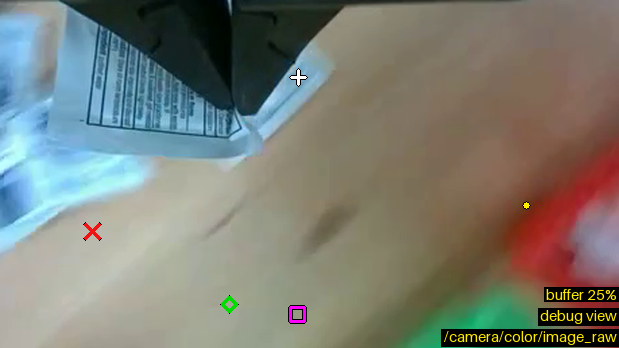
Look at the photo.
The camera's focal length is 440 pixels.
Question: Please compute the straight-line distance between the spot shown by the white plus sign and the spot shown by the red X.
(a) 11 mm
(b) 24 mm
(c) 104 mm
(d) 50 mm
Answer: (c)

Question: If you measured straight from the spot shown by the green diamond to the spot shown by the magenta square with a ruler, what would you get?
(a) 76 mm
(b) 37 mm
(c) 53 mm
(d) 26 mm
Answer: (d)

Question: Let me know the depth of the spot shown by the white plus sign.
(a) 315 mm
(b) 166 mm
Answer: (b)

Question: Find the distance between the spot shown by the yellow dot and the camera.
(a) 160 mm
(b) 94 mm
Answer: (a)

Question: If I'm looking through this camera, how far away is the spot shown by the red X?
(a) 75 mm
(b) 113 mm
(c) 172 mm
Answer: (c)

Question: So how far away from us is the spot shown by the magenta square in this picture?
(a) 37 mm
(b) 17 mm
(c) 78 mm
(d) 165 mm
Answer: (d)

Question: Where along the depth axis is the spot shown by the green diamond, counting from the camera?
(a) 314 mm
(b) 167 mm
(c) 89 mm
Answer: (b)

